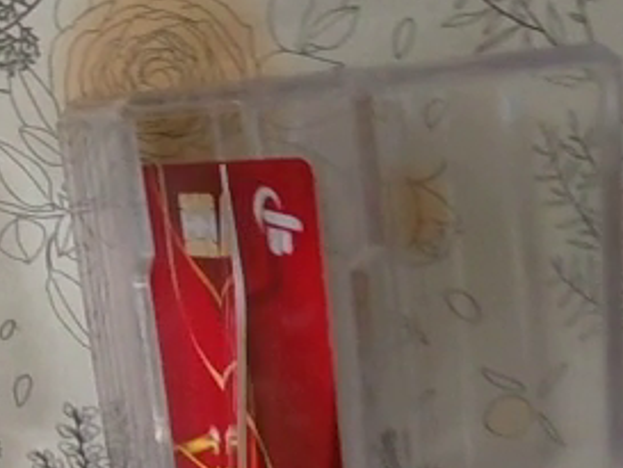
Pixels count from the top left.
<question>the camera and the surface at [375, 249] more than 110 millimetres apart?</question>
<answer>Yes</answer>
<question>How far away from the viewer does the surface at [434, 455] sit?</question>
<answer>190 millimetres</answer>
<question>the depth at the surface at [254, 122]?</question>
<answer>174 millimetres</answer>
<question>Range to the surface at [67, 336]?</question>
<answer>180 millimetres</answer>
